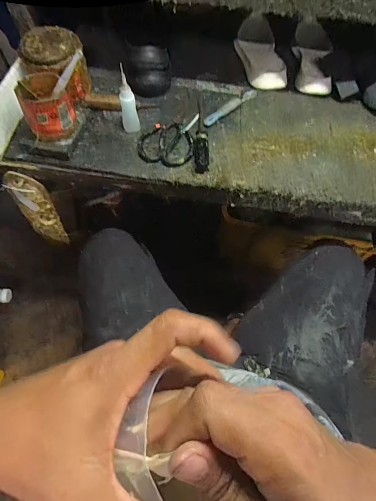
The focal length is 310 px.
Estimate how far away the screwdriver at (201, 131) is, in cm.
57.9
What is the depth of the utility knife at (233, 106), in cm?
61.8
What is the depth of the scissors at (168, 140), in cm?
57.2
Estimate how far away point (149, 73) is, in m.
0.577
